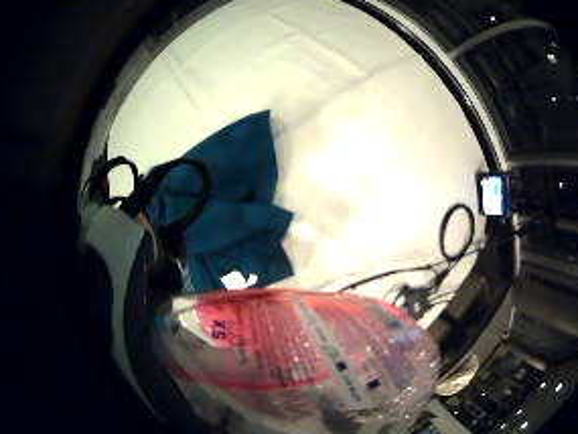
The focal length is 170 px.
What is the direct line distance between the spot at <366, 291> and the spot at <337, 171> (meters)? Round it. 0.24
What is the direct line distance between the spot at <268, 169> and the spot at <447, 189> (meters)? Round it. 0.36
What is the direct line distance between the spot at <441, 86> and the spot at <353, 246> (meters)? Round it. 0.46
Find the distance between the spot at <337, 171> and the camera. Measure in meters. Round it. 0.25
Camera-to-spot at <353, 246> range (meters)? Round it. 0.27
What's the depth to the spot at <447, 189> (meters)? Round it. 0.24
